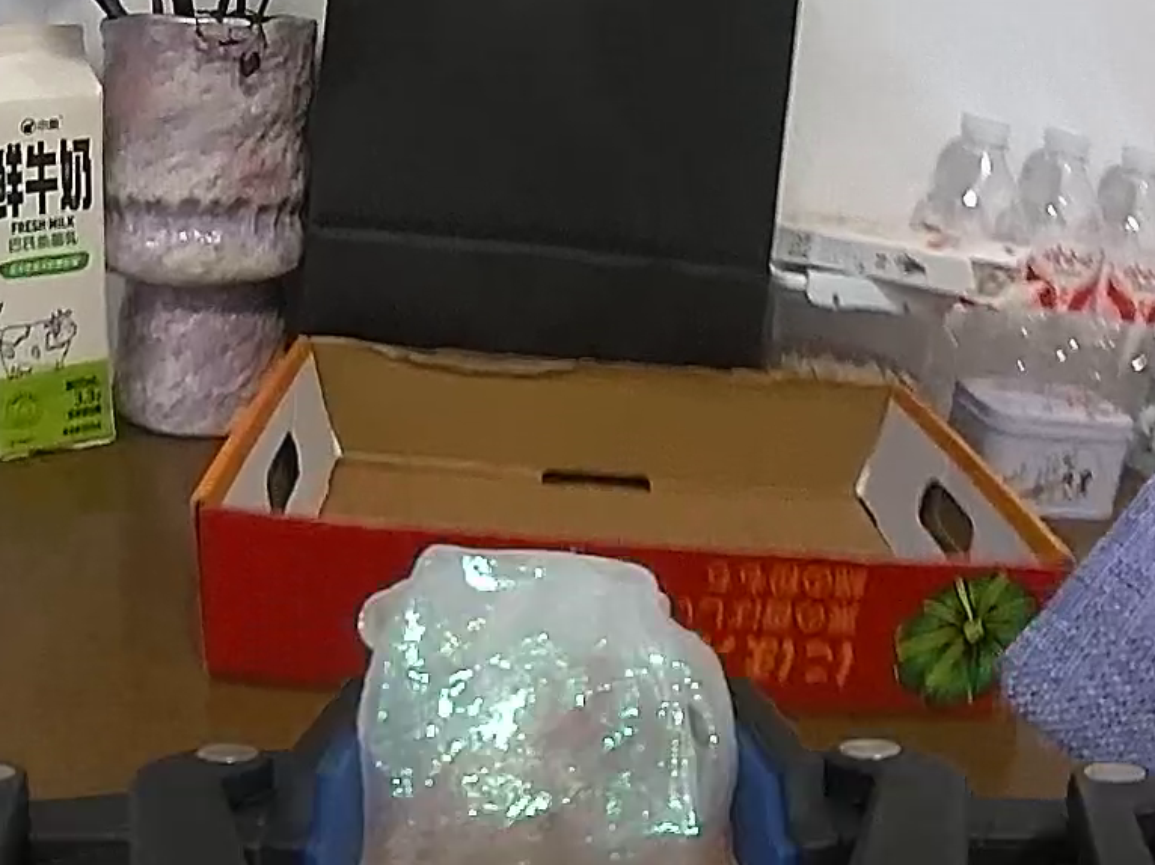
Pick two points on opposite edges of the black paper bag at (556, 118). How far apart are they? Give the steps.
Real span ≈ 25.0 cm
Opposite edges: (318, 94), (781, 141)
Span in the image = √((781 - 318)² + (141 - 94)²) = 465 px
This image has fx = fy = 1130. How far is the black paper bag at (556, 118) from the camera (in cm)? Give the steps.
Distance = focal length × real span / span in the image = 1130 × 25.0 / 465 = 60.8 cm
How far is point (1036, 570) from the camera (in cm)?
39.7
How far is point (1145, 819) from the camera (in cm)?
8.6
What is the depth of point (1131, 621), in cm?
18.2
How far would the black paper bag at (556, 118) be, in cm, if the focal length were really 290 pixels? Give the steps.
Distance = focal length × real span / span in the image = 290 × 25.0 / 465 = 15.6 cm
